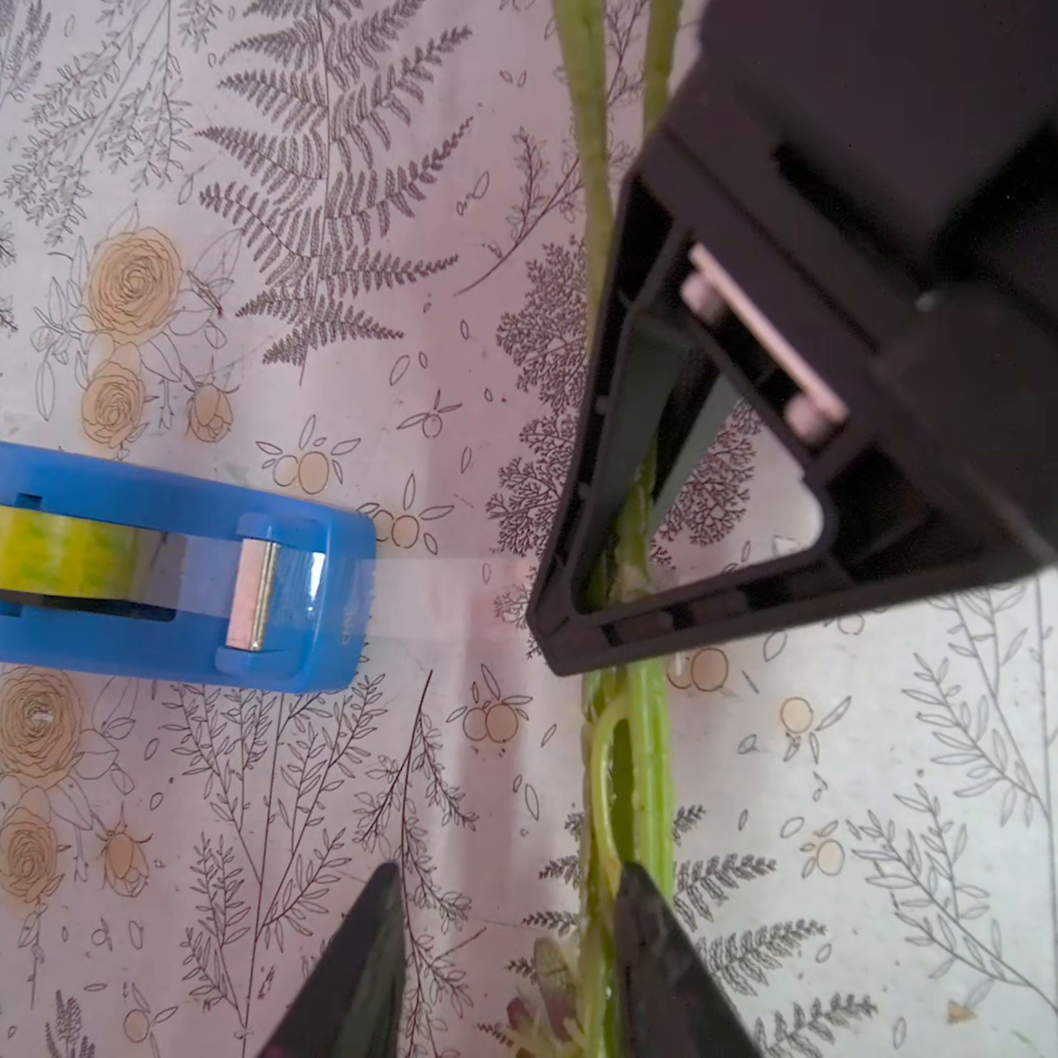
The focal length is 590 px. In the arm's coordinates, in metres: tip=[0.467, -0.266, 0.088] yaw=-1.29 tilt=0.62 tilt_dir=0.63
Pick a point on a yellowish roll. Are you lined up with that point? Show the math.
Yellowish roll: pixel (29, 553)
Spot straight below the gripper: (578, 776)
Error right in the picture: about -0.121 m
Error up in the picture: about 0.055 m
Picture right, in the arm's axes = (cos(yaw), sin(yaw)) = (cos(-1.29), sin(-1.29)) = (0.277, -0.961)
Picture up, in the arm's axes = (-sin(yaw), cos(yaw)) = (0.961, 0.277)
Move = error right * picture right + error up * picture up = -0.121 * (0.277, -0.961) + 0.055 * (0.961, 0.277) = (0.019, 0.132) m
Target = tip + move = (0.467, -0.266) + (0.019, 0.132) = (0.486, -0.134) m
Distance to move = sqrt(0.019^2 + 0.132^2) = 0.133 m
Lined up (within 0.02 m)? 0.133 >= 0.02, so no
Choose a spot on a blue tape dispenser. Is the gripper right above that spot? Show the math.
Blue tape dispenser: pixel (82, 563)
Spot straight below the gripper: (578, 776)
Error right in the picture: about -0.113 m
Error up in the picture: about 0.052 m
Picture right, in the arm's axes = (cos(yaw), sin(yaw)) = (cos(-1.29), sin(-1.29)) = (0.277, -0.961)
Picture up, in the arm's axes = (-sin(yaw), cos(yaw)) = (0.961, 0.277)
Move = error right * picture right + error up * picture up = -0.113 * (0.277, -0.961) + 0.052 * (0.961, 0.277) = (0.019, 0.123) m
Target = tip + move = (0.467, -0.266) + (0.019, 0.123) = (0.486, -0.143) m
Distance to move = sqrt(0.019^2 + 0.123^2) = 0.124 m
Lined up (within 0.02 m)? 0.124 >= 0.02, so no
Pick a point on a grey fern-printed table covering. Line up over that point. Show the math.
Grey fern-printed table covering: pixel (241, 266)
Spot straight below the gripper: (578, 776)
Error right in the picture: about -0.108 m
Error up in the picture: about 0.148 m
Picture right, in the arm's axes = (cos(yaw), sin(yaw)) = (cos(-1.29), sin(-1.29)) = (0.277, -0.961)
Picture up, in the arm's axes = (-sin(yaw), cos(yaw)) = (0.961, 0.277)
Move = error right * picture right + error up * picture up = -0.108 * (0.277, -0.961) + 0.148 * (0.961, 0.277) = (0.112, 0.145) m
Target = tip + move = (0.467, -0.266) + (0.112, 0.145) = (0.579, -0.121) m
Distance to move = sqrt(0.112^2 + 0.145^2) = 0.183 m
Already lined up (within 0.02 m)? 0.183 >= 0.02, so no
